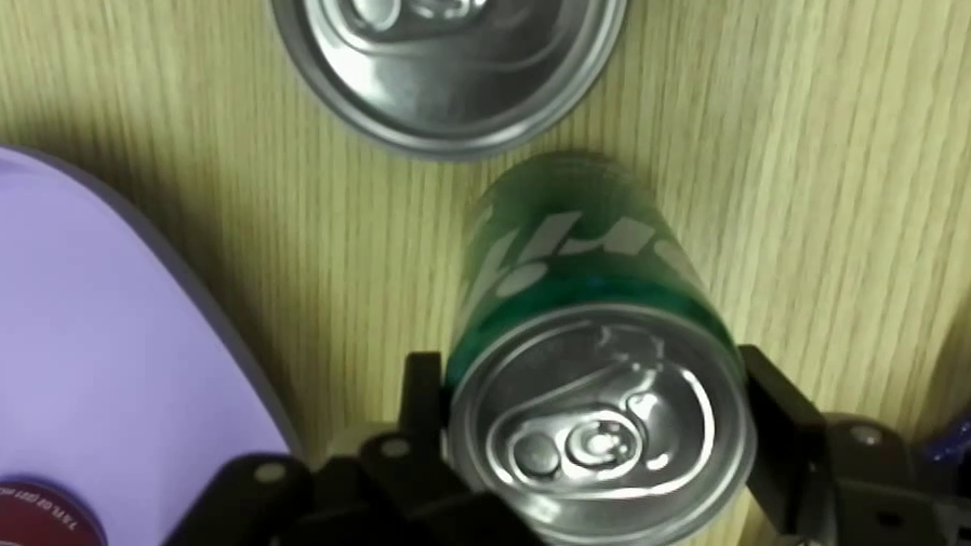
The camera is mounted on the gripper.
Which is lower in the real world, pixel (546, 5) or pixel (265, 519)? Pixel (546, 5).
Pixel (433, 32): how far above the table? 104 millimeters.
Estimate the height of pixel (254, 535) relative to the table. 151 millimeters.
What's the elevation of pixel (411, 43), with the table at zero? 104 millimeters.
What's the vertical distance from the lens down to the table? 229 millimeters.
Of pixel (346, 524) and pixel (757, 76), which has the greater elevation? Pixel (346, 524).
